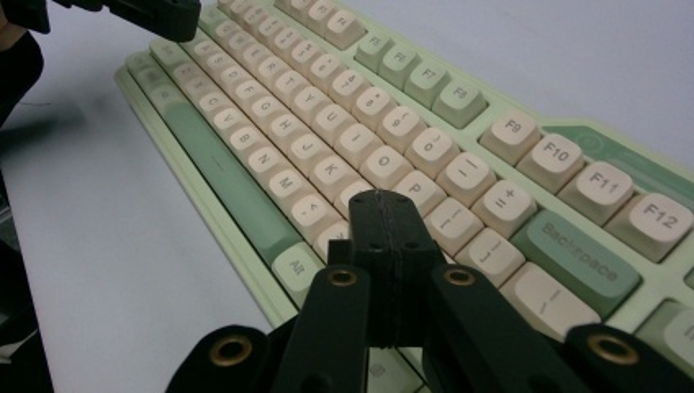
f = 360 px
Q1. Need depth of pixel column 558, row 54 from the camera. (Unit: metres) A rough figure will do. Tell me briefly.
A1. From the viewpoint of this photo, pixel column 558, row 54 is 0.21 m away.

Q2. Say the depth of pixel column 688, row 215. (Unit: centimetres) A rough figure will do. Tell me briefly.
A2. In camera coordinates, pixel column 688, row 215 has a depth of 11 cm.

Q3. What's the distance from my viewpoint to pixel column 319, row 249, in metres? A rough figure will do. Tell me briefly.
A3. Looking through the camera, pixel column 319, row 249 is about 0.14 m away.

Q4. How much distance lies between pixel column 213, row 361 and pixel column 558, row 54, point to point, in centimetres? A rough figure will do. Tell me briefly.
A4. Pixel column 213, row 361 and pixel column 558, row 54 are 24 cm apart.

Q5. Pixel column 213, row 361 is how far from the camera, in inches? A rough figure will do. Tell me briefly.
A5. Pixel column 213, row 361 sits 2 in from the camera.

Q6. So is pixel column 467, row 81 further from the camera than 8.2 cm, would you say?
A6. Yes

